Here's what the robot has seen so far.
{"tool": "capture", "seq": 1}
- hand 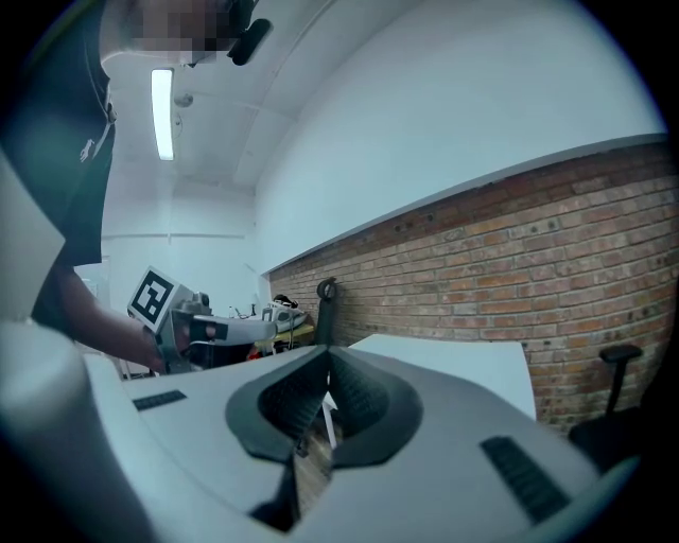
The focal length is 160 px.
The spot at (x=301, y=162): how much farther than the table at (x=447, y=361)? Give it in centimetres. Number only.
85.5

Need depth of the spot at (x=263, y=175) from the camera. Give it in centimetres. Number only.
225.5

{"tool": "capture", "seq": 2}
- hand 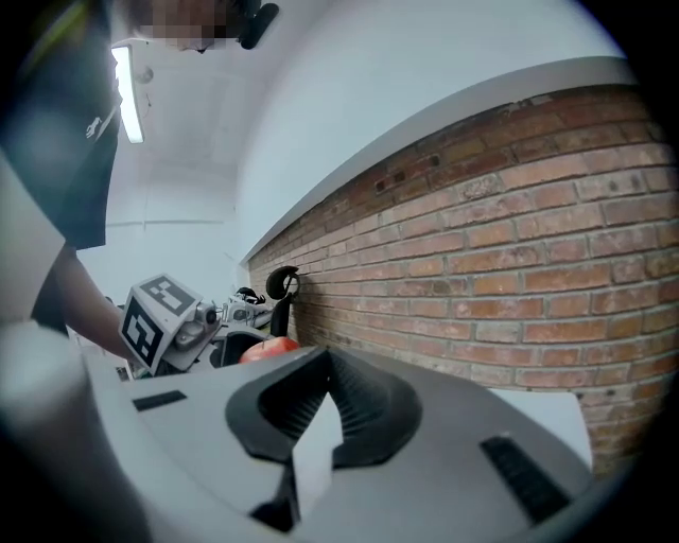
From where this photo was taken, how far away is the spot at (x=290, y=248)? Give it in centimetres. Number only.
102.7

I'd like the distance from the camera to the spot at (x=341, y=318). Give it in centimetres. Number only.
68.3

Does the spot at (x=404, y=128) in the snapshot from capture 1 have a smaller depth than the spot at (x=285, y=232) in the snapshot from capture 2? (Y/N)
Y

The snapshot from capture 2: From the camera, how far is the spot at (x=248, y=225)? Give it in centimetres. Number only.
138.5

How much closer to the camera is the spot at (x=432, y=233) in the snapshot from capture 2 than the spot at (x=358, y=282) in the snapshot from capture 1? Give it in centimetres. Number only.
69.7

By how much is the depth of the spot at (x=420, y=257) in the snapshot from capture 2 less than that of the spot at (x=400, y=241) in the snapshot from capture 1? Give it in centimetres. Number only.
42.5

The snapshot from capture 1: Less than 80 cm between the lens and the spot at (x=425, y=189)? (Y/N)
Y

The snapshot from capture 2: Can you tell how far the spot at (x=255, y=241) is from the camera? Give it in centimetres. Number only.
121.0

